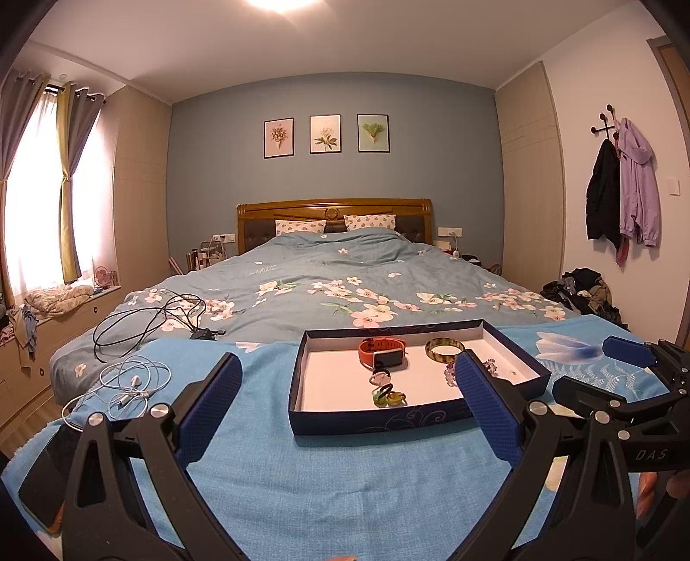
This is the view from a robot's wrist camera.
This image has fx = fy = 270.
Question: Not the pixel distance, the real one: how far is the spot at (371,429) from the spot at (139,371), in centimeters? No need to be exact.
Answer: 33 centimeters

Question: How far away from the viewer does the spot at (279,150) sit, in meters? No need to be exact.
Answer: Roughly 2.24 meters from the viewpoint.

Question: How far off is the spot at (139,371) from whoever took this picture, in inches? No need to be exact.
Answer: Somewhere near 11 inches.

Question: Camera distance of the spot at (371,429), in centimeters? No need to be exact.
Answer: The spot at (371,429) sits about 22 centimeters away.

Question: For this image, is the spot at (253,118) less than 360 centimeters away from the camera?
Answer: Yes.

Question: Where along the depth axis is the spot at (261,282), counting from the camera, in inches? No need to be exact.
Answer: Close to 40 inches.

